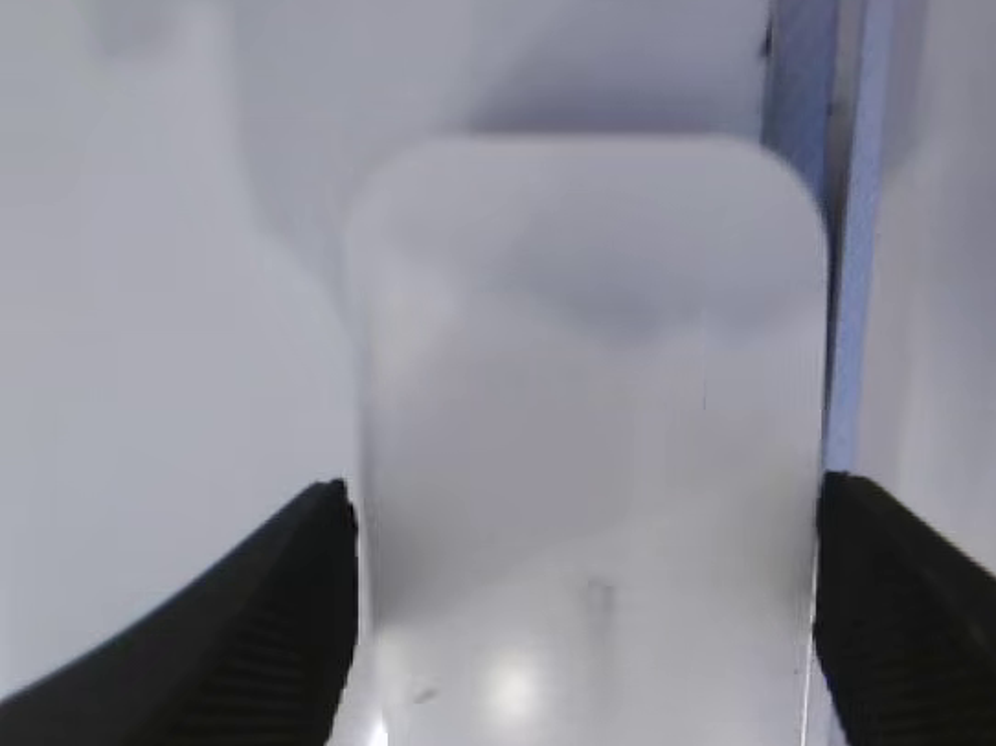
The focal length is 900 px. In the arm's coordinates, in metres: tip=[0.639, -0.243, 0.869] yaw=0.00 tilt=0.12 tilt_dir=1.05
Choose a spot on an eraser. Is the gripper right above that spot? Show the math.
Eraser: pixel (588, 346)
Going straight down, the gripper lands at: (582, 528)
Error right in the image ≈ 0.001 m
Error up in the image ≈ 0.025 m
Image right, in the arm's axes = (cos(yaw), sin(yaw)) = (cos(0.00), sin(0.00)) = (1.000, 0.000)
Image up, in the arm's axes = (-sin(yaw), cos(yaw)) = (0.000, 1.000)
Move = error right · image right + error up · image up = 0.001 · (1.000, 0.000) + 0.025 · (0.000, 1.000) = (0.001, 0.025) m
Goal = tip + move = (0.639, -0.243) + (0.001, 0.025) = (0.640, -0.218) m
Length of the move = √(0.001² + 0.025²) = 0.025 m
Lined up (within 0.02 m)? 0.025 ≥ 0.02, so no
